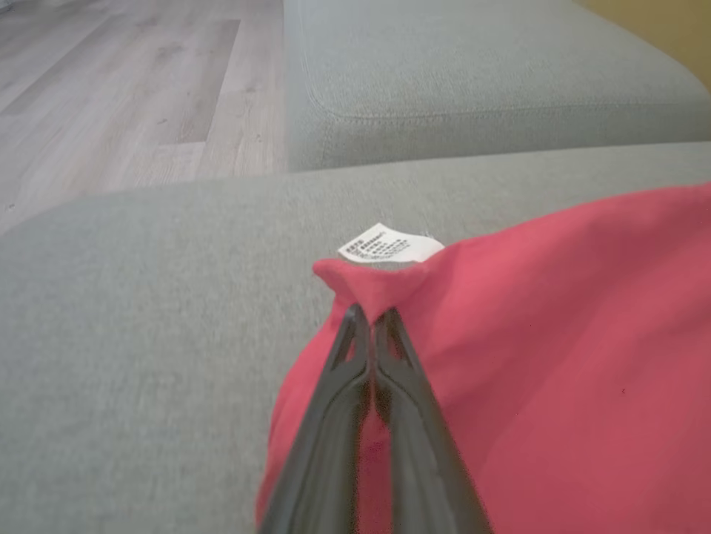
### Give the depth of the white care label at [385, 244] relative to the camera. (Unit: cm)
19.5

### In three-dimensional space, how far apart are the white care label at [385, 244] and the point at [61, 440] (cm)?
16.1

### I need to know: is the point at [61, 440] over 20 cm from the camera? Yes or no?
No

